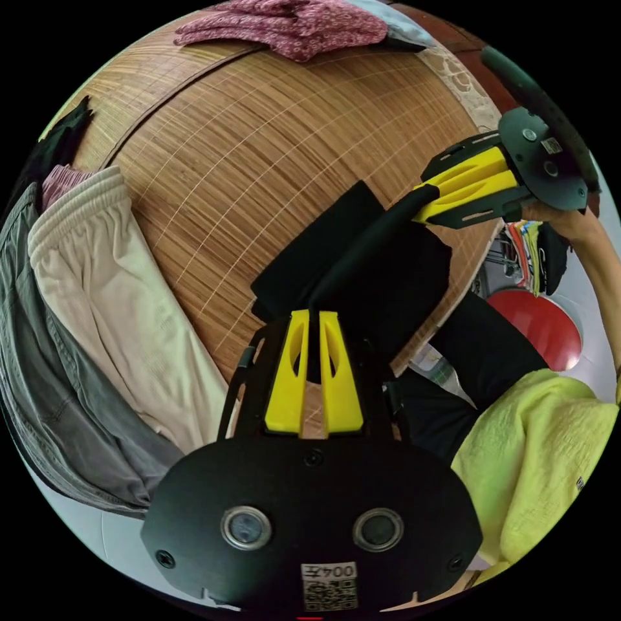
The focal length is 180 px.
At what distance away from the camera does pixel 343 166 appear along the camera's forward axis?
21.0 centimetres

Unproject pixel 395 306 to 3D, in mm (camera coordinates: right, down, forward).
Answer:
(146, -16, 304)

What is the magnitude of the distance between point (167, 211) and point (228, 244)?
10.0cm

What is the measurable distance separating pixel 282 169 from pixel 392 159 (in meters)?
0.187

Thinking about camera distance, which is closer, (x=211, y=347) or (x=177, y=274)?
(x=177, y=274)

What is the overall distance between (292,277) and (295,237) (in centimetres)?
5.3

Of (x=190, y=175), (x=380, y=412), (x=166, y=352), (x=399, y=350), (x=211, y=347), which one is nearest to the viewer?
(x=380, y=412)

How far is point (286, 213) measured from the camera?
0.218m

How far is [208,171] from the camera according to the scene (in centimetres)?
16.5

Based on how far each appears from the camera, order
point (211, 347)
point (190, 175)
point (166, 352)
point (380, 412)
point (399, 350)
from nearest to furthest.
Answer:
point (380, 412) < point (190, 175) < point (166, 352) < point (211, 347) < point (399, 350)

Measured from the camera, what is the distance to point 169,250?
0.187 m

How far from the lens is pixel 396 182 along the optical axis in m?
0.238

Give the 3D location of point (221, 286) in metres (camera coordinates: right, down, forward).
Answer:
(-0.124, -0.041, 0.229)

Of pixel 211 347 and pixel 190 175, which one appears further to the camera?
pixel 211 347

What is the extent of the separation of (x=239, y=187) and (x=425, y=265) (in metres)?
0.324

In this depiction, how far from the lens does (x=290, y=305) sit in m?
0.246

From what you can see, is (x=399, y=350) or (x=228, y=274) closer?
(x=228, y=274)

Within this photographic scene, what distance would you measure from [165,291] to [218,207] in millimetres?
127

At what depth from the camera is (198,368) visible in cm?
24.4

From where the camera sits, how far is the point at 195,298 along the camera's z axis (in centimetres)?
22.2

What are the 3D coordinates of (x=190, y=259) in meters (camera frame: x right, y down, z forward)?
(-0.161, -0.075, 0.202)

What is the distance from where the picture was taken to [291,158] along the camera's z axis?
18.8cm
